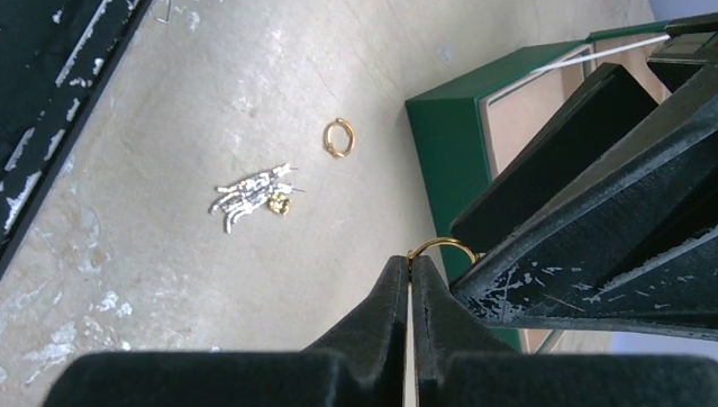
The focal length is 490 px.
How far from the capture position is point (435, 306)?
0.318 feet

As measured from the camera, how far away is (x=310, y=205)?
0.291 metres

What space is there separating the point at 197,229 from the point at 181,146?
4.1 centimetres

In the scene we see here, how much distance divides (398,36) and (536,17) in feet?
0.631

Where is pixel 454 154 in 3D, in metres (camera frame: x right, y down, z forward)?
(0.064, -0.033, 0.323)

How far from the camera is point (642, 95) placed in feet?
0.476

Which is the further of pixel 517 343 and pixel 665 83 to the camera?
pixel 517 343

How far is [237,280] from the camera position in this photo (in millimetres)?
265

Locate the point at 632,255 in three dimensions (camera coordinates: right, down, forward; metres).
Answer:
(0.064, 0.012, 0.107)

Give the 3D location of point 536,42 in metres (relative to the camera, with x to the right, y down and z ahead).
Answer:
(0.168, -0.153, 0.447)

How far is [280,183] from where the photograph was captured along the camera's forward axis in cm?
27.7

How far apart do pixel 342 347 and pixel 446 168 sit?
0.882 feet

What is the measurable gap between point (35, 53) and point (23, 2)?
1.8 cm

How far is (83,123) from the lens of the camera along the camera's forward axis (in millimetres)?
212

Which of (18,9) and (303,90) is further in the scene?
(303,90)

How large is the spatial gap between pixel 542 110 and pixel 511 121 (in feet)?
0.136

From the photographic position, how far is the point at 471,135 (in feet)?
1.005

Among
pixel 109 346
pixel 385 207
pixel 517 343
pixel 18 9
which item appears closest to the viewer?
pixel 18 9

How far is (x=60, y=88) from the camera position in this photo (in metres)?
0.204

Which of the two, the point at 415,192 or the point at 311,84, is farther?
the point at 415,192

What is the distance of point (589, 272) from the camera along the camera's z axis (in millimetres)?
112

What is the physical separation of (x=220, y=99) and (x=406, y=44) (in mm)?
142

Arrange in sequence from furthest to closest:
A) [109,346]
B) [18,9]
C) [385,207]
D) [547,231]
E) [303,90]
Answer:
1. [385,207]
2. [303,90]
3. [109,346]
4. [18,9]
5. [547,231]
